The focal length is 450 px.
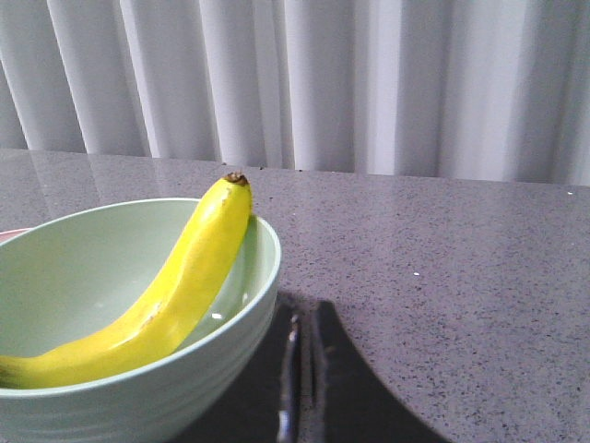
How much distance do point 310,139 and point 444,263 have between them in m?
0.311

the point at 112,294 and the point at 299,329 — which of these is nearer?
the point at 299,329

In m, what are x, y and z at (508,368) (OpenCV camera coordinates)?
(0.140, 0.104, 0.303)

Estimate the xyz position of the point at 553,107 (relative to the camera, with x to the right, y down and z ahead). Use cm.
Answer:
(31.4, -12.8, 56.1)

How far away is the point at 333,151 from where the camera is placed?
2.218ft

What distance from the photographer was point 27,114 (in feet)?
2.663

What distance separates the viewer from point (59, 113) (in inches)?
31.23

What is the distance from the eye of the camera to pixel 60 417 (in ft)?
0.604

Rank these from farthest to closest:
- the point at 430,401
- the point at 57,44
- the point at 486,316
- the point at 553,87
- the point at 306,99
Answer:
the point at 57,44 → the point at 306,99 → the point at 553,87 → the point at 486,316 → the point at 430,401

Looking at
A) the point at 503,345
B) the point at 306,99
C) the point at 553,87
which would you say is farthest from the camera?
the point at 306,99

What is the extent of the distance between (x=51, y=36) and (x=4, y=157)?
0.247 metres

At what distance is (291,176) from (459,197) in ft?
0.764

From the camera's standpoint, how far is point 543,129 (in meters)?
0.573

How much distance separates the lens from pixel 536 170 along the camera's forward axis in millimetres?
598

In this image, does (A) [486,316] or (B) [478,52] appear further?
(B) [478,52]

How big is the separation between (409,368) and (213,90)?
51.5cm

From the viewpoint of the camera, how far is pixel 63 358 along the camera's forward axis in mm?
255

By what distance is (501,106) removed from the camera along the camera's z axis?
56.7cm

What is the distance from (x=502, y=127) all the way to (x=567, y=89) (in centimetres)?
8.2

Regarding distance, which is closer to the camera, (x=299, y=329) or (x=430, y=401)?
(x=299, y=329)

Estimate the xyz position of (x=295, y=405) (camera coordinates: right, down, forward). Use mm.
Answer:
(-1, 34, 81)

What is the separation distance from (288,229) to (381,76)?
9.88 inches

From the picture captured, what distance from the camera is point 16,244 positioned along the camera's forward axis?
1.004 ft
